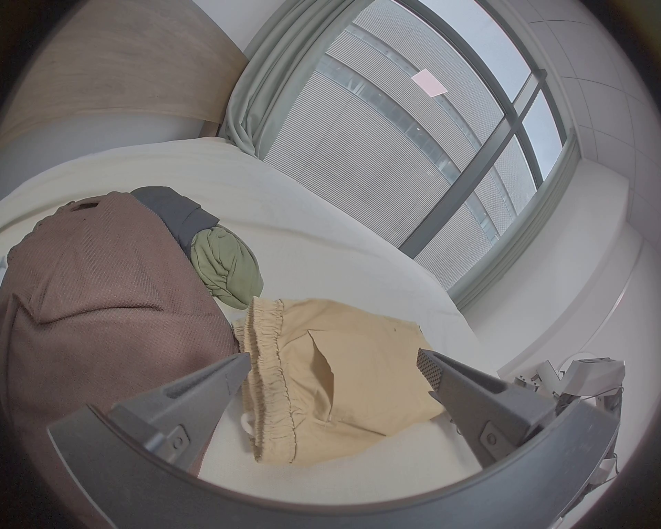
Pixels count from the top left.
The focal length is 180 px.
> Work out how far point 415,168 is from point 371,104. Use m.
approximately 0.538 m
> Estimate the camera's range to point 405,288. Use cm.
approximately 68.5 cm
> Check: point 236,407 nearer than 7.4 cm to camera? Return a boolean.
false
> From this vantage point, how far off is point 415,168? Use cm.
approximately 112.5 cm
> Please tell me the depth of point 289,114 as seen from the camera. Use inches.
approximately 33.6 in
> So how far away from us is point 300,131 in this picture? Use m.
approximately 0.927 m
